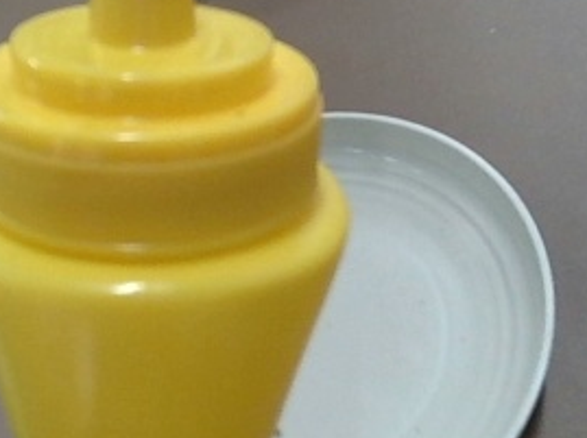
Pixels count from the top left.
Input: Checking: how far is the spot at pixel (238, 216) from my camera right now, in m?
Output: ~0.07 metres.
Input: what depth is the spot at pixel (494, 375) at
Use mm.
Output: ~298 millimetres.
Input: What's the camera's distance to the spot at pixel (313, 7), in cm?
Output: ~46 centimetres.
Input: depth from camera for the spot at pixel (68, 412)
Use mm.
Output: ~74 millimetres.
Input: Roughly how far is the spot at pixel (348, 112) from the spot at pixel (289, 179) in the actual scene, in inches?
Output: ~13 inches.
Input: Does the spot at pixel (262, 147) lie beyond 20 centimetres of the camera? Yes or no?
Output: No.
